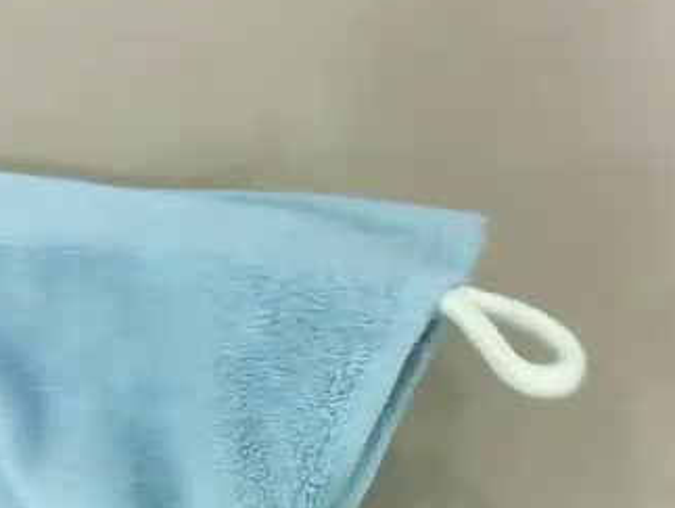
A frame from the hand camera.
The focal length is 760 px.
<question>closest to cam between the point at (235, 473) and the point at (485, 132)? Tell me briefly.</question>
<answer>I'd say the point at (235, 473).</answer>
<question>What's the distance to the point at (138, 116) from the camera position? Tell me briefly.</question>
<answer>Estimated at 22.8 cm.</answer>
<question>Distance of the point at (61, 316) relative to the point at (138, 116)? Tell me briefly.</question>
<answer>~6.6 cm</answer>
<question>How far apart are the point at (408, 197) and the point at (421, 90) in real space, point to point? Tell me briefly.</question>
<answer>3.5 cm</answer>
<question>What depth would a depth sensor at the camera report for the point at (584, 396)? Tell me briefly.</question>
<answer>23.6 cm or so.</answer>
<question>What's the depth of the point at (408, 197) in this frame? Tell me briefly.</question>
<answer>Maybe 23.4 cm.</answer>
